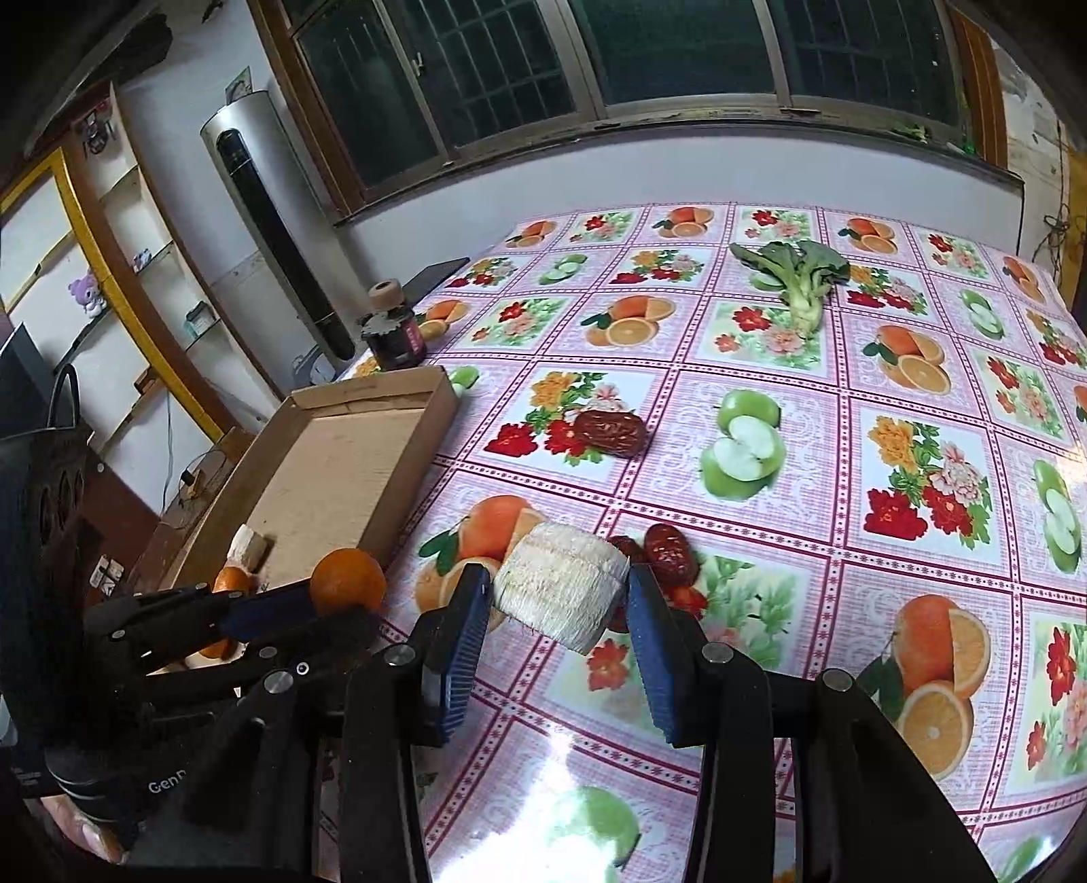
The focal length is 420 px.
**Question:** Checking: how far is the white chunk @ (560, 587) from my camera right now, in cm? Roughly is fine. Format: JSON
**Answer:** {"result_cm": 10}

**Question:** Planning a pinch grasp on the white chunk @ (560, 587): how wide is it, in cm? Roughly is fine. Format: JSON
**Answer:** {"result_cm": 3}

